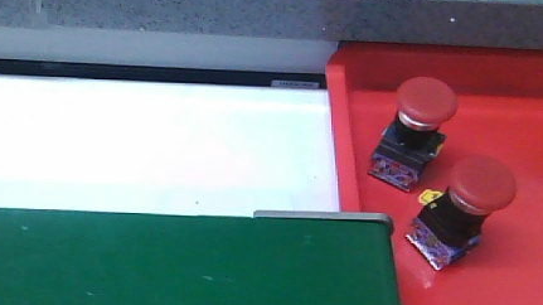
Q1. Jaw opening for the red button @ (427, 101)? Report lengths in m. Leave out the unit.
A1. 0.035

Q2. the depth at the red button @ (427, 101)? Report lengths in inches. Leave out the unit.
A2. 15.4

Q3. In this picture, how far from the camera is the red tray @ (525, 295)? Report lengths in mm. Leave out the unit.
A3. 403

